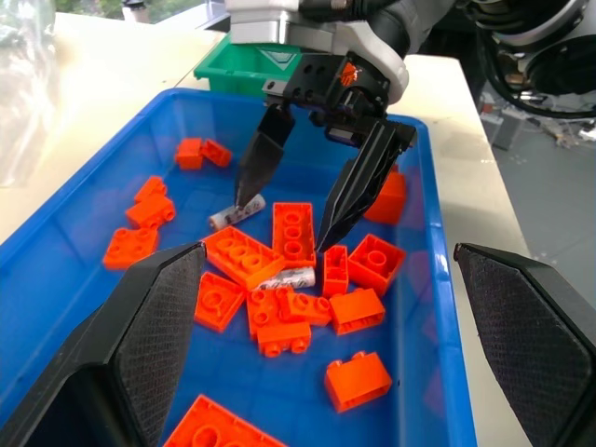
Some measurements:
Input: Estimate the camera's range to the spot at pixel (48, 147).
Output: It's 14.0 inches away.
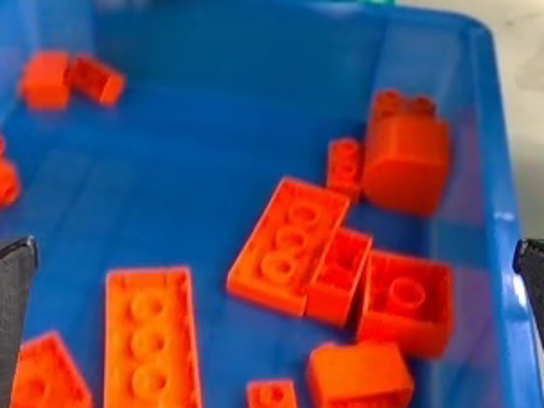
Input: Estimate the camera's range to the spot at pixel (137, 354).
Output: It's 8.8 inches away.
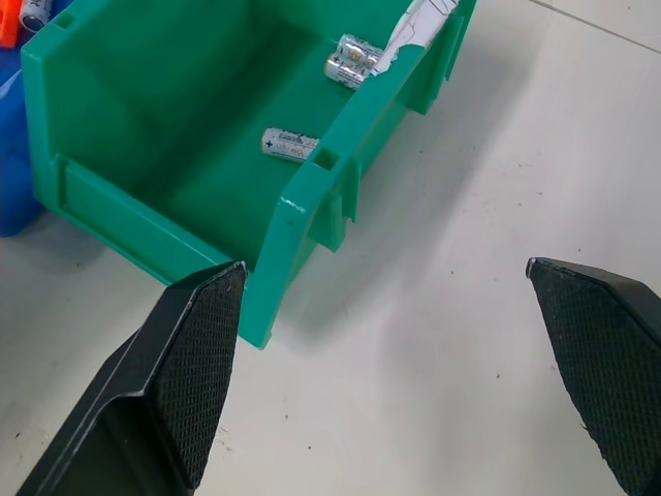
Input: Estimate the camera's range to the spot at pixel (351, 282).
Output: It's 8.6 inches away.
